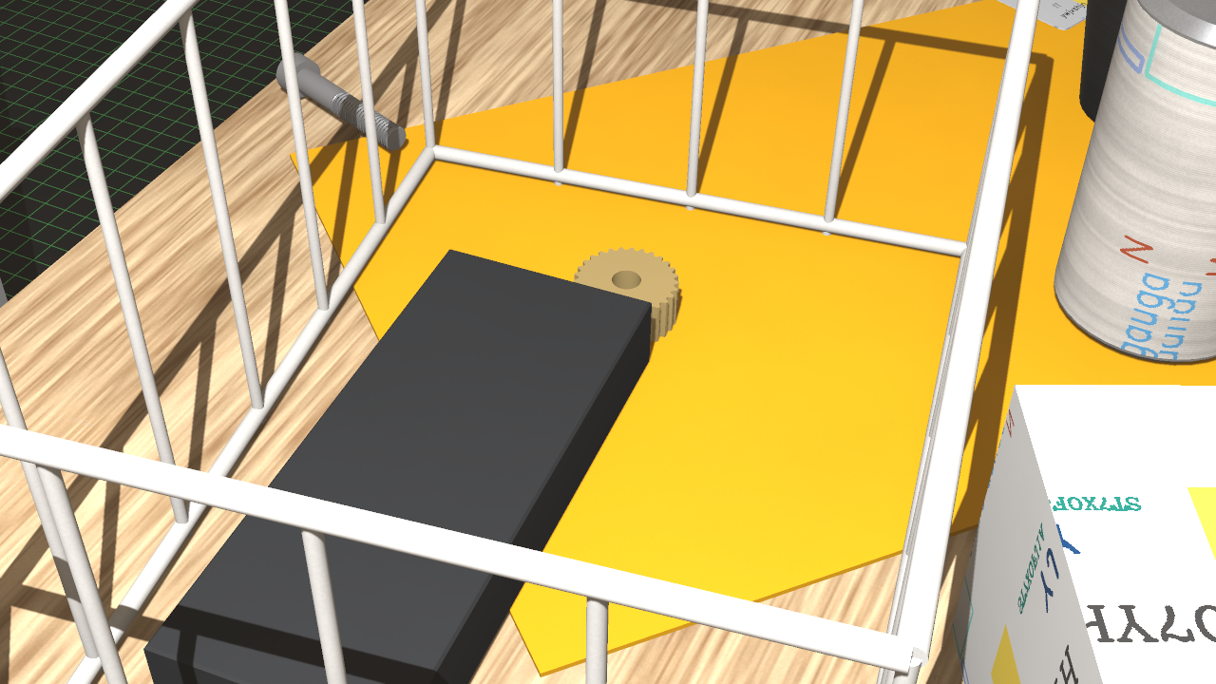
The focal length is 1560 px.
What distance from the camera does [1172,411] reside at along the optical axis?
362 millimetres

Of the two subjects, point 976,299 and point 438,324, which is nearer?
point 976,299

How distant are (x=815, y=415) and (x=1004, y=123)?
16.1 centimetres

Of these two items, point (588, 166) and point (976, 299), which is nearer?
point (976, 299)

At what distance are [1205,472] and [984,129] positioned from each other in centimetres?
28.8

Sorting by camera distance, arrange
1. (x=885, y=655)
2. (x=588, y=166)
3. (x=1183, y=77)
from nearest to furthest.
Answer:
1. (x=885, y=655)
2. (x=1183, y=77)
3. (x=588, y=166)

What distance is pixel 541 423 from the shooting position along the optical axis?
1.472 ft

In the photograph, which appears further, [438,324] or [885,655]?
[438,324]

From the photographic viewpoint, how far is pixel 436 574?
40.6 cm

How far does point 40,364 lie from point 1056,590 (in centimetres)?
33.2

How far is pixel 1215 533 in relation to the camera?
0.334 metres

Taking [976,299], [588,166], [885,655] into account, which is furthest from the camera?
[588,166]

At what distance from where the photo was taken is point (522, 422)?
1.473ft

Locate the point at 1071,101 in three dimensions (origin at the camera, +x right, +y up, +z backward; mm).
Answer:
(187, 97, -628)

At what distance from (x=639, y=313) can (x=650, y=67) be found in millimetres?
192

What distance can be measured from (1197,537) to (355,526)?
184mm

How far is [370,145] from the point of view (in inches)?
20.80

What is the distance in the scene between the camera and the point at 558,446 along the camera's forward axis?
1.449ft

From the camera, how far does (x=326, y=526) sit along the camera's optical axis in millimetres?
259

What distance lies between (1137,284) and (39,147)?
330mm

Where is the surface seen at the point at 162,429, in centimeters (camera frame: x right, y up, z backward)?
(-12.0, -2.4, -42.0)

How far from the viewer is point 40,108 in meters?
1.994

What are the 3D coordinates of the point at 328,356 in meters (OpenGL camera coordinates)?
(-0.092, -0.005, -0.510)
